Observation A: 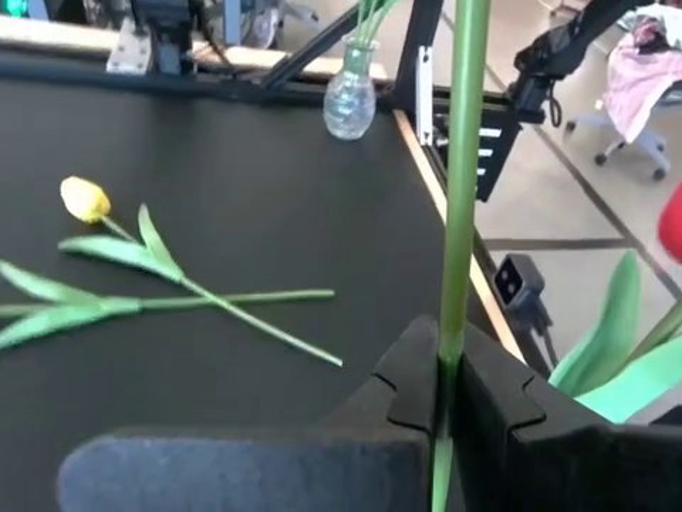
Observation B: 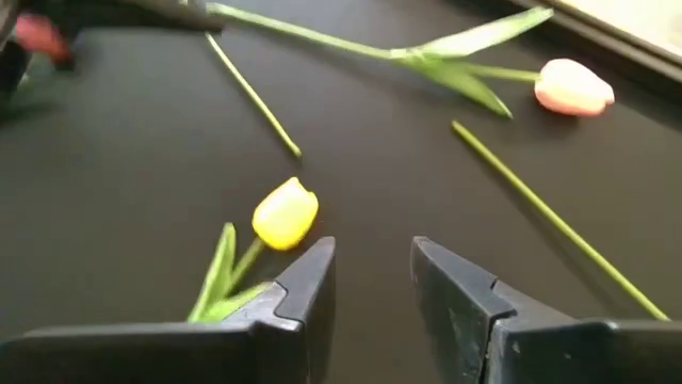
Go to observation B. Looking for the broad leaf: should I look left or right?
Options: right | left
right
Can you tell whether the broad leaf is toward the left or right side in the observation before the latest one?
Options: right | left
left
